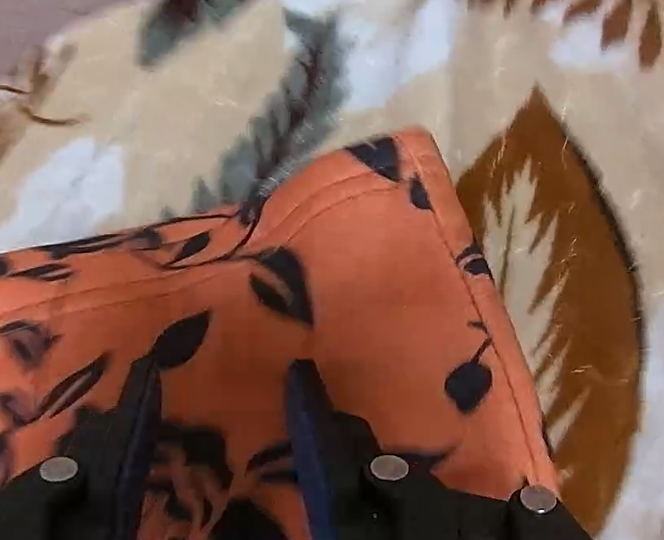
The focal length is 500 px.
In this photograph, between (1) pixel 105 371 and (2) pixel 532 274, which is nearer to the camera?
(1) pixel 105 371

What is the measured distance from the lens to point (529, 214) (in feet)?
0.532

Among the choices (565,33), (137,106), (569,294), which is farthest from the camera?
(137,106)

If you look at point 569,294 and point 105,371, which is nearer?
point 105,371

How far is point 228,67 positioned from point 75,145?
0.282 ft

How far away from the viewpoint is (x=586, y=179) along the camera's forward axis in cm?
16.2

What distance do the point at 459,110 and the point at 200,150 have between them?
4.15 inches

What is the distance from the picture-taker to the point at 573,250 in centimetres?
15.4

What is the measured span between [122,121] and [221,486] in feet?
0.585

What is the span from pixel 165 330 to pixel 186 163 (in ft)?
0.299

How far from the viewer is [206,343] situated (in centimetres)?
12.5

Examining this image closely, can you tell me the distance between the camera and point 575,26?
18.6 centimetres

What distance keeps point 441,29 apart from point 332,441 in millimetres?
172

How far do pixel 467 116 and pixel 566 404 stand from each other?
0.107 meters

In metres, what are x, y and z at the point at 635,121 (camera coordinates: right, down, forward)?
(0.121, -0.053, 0.163)

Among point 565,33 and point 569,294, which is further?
point 565,33

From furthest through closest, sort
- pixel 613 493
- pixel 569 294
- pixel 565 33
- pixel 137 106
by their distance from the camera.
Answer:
pixel 137 106
pixel 565 33
pixel 569 294
pixel 613 493

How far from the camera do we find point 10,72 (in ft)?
0.895

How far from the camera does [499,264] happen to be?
157 millimetres

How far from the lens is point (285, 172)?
0.602 feet

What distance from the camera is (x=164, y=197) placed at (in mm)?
190

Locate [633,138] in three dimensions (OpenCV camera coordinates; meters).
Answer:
(0.117, -0.046, 0.161)

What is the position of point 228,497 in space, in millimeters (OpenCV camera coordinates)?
(-23, 56, 111)
